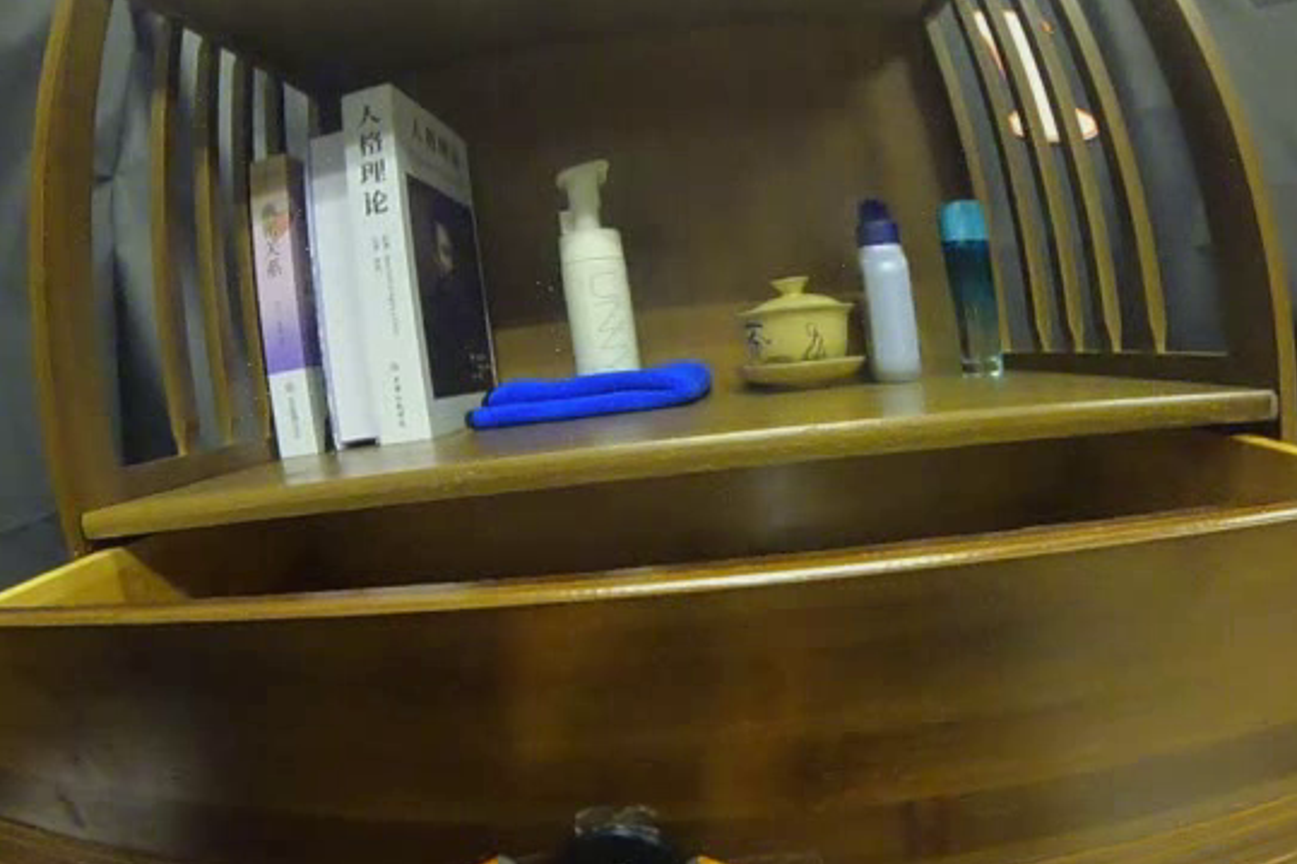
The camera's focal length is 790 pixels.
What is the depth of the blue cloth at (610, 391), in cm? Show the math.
Physical span ≈ 14.3 cm
Opposite edges: (476, 408), (710, 380)
Span in the image = √((710 - 476)² + (408 - 380)²) = 236 px
Distance = focal length · physical span / span in the image = 790 · 14.3 / 236 = 47.9 cm
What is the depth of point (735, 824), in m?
0.150
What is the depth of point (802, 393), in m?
0.451
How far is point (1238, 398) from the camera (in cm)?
22.3
